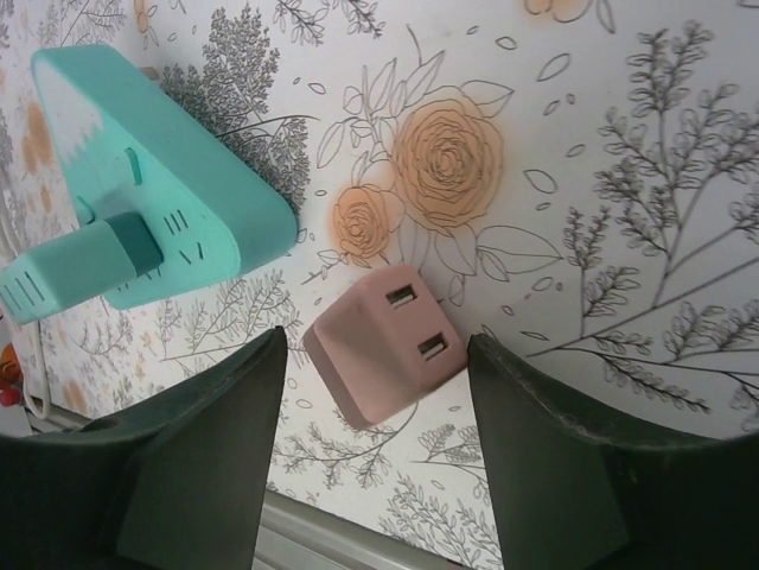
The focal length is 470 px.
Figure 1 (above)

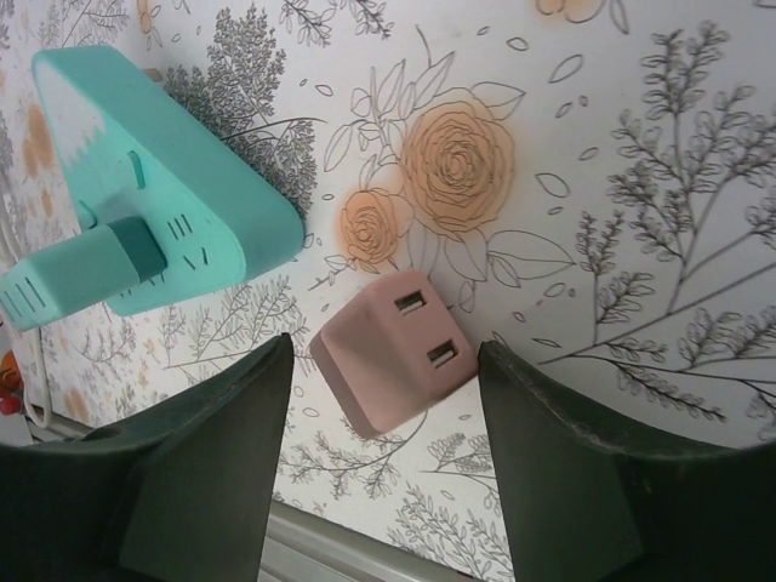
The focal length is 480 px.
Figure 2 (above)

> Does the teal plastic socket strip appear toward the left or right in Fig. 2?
left
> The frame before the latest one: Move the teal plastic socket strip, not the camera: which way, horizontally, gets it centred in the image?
right
